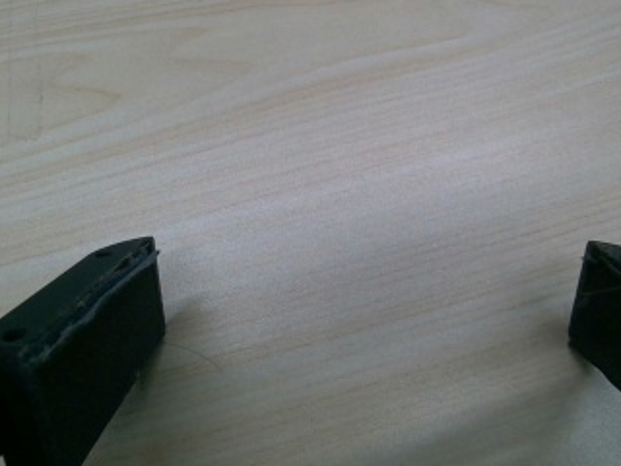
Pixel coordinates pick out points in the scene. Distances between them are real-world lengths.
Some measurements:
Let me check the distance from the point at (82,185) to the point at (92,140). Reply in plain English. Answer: It comes to 1.6 cm.
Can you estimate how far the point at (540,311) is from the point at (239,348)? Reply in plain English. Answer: Around 7.2 cm, point to point.
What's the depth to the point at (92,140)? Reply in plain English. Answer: About 12.7 cm from the camera.
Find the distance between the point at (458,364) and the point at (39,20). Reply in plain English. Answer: About 17.8 cm.
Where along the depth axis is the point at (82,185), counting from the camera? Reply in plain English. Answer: 11.9 cm, roughly.
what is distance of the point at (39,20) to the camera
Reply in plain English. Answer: It's roughly 15.4 cm from the lens.
